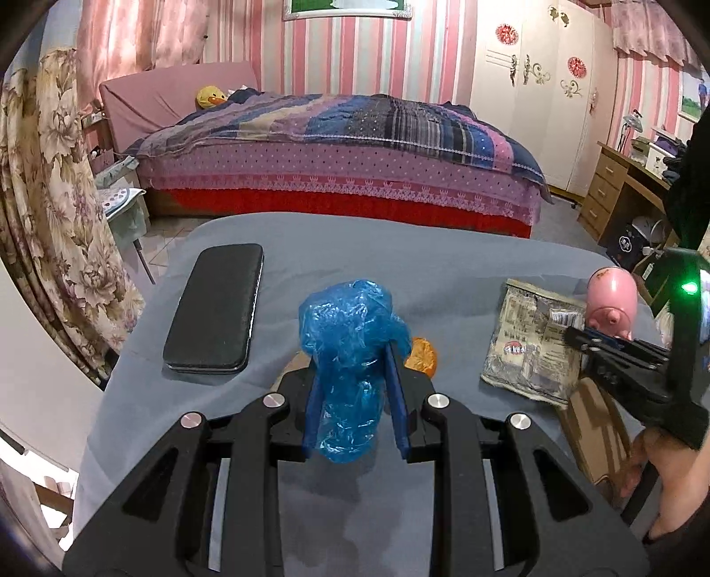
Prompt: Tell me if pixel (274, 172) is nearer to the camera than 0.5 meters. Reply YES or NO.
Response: NO

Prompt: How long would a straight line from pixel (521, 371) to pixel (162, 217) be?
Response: 1.878 meters

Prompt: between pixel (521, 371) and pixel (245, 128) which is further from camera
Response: Pixel (245, 128)

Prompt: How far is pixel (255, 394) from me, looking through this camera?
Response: 0.176 meters

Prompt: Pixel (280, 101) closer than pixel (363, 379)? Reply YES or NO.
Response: NO

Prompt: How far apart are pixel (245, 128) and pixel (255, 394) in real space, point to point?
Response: 1.191 meters

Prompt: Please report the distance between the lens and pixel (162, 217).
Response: 1.394 meters

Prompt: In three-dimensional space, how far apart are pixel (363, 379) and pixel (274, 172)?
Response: 1.147 meters

